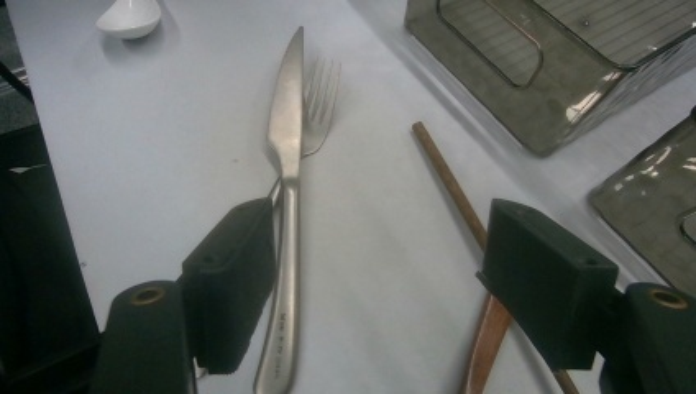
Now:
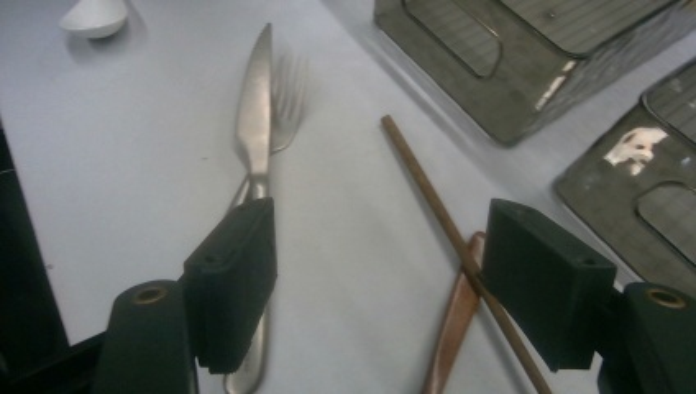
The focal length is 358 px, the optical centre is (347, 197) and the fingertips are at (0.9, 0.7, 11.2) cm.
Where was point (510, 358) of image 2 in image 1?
[544, 374]
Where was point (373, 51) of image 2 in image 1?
[404, 57]
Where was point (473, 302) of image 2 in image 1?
[505, 316]
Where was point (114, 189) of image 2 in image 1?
[146, 189]
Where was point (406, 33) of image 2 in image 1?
[438, 39]
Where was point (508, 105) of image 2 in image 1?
[543, 115]
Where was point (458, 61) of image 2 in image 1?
[493, 69]
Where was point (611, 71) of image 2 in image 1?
[651, 82]
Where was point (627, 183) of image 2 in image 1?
[671, 198]
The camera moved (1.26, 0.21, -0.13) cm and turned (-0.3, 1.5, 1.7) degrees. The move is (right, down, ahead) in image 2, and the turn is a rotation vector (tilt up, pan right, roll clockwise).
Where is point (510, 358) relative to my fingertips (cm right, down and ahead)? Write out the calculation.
In image 1: (544, 374)
Lens distortion: small
Without the rotation = (544, 374) rotated by (0.3, -1.5, -1.7) degrees = (537, 364)
Parallax in x = 537 - 510 = 27 px
Pixels from centre = 537 - 347 = 190 px
Depth = (focal length · move right - pixels from centre · move ahead) / parallax = (358 · 1.26 - 190 · (-0.13)) / 27 = (451.08 - (-24.7)) / 27 = 475.78 / 27 = 17.6 cm
Right of the camera = (x - centre x) · depth / focal length = (510 - 347) · 17.6 / 358 = 8.0 cm
Down from the camera = (y - centre y) · depth / focal length = (358 - 197) · 17.6 / 358 = 7.9 cm
From the fingertips = (right, down, depth) - fingertips = (8.0, 7.9, 17.6) - (0.9, 0.7, 11.2) = (7.1, 7.2, 6.4) cm
Between the fingers? no
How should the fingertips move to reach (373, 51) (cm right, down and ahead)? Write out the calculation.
In image 1: (404, 57)
Lens distortion: small
Without the rotation = (404, 57) rotated by (0.3, -1.5, -1.7) degrees = (390, 54)
Parallax in x = 390 - 373 = 17 px
Pixels from centre = 390 - 347 = 43 px
Depth = (focal length · move right - pixels from centre · move ahead) / parallax = (358 · 1.26 - 43 · (-0.13)) / 17 = (451.08 - (-5.59)) / 17 = 456.67 / 17 = 26.9 cm
Right of the camera = (x - centre x) · depth / focal length = (373 - 347) · 26.9 / 358 = 2.0 cm
Down from the camera = (y - centre y) · depth / focal length = (51 - 197) · 26.9 / 358 = -11.0 cm
From the fingertips = (right, down, depth) - fingertips = (2.0, -11.0, 26.9) - (0.9, 0.7, 11.2) = (1.1, -11.7, 15.7) cm
Between the fingers? no
